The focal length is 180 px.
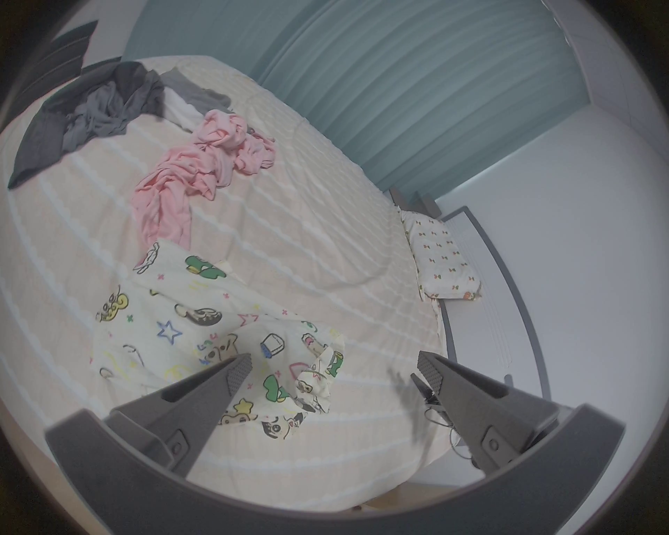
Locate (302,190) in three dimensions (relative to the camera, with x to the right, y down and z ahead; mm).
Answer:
(-89, -222, 490)

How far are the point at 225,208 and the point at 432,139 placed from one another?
1.492 m

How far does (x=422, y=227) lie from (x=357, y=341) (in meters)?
0.945

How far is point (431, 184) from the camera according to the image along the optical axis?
4.622 feet

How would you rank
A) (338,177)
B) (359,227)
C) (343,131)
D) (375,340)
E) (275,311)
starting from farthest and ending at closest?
(343,131)
(338,177)
(359,227)
(375,340)
(275,311)

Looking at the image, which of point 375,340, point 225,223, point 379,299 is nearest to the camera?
point 225,223

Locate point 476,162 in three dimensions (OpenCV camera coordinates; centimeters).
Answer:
(121.5, -89.2, 114.1)

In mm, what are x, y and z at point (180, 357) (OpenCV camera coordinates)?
(-147, 86, 130)

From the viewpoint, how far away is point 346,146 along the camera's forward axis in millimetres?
1198

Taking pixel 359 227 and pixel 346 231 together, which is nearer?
pixel 346 231

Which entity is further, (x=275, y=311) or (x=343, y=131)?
(x=343, y=131)

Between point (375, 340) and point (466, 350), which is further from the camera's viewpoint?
point (466, 350)

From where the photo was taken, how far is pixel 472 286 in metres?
0.829

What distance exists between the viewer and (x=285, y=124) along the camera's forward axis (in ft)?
2.084

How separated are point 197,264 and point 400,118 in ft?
4.782

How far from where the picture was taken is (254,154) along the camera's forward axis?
14.99 inches

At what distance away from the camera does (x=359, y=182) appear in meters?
0.915

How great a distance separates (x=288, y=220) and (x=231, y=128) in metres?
0.225

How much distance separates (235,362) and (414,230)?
1149mm

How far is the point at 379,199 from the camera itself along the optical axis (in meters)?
1.025

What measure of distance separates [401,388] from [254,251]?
1.625 feet

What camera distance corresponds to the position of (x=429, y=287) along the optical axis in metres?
0.824

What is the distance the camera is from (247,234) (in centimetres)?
30.4
